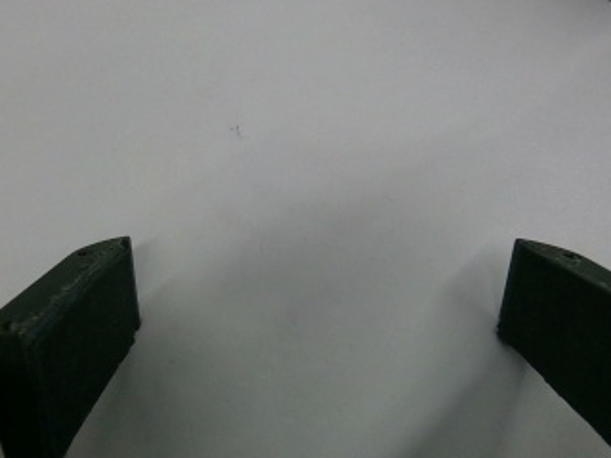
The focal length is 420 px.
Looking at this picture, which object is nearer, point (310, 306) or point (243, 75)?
point (310, 306)

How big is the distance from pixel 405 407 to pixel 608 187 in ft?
0.291

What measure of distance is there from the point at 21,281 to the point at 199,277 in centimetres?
4.6

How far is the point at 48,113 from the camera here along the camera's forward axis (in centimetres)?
13.0

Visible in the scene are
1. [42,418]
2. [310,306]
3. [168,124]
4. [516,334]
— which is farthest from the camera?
[168,124]

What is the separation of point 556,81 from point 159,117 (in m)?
0.133

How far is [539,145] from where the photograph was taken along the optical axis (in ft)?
0.428

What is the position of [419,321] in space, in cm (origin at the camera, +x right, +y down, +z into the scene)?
(2.8, 2.3, 10.3)

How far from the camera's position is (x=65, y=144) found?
4.90 inches

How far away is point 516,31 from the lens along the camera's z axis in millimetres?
156

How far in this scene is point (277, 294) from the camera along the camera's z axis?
105 millimetres

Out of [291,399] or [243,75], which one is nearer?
[291,399]

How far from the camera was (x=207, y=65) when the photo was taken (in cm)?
14.2

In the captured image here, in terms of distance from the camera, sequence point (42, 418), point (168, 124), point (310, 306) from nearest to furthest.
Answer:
1. point (42, 418)
2. point (310, 306)
3. point (168, 124)

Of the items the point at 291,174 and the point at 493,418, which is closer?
the point at 493,418

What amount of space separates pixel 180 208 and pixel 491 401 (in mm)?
91

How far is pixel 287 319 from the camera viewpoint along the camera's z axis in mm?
102

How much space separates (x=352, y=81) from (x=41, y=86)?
0.347 ft

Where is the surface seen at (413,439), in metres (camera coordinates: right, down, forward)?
(0.023, 0.046, 0.091)

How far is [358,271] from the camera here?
0.108 meters

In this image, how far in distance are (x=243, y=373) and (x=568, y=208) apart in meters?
0.100

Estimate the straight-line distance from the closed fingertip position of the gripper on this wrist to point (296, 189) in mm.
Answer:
21

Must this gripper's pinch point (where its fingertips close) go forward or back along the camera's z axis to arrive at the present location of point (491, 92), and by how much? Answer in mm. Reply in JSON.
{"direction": "forward", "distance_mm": 27}

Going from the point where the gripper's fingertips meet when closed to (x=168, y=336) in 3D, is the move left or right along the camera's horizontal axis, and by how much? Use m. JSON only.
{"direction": "left", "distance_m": 0.036}

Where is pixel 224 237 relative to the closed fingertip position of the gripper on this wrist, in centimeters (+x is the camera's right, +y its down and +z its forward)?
(-2.5, -0.5, -0.2)

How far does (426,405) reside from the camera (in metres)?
0.094

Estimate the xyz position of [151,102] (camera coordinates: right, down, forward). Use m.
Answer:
(-0.051, -0.042, 0.133)
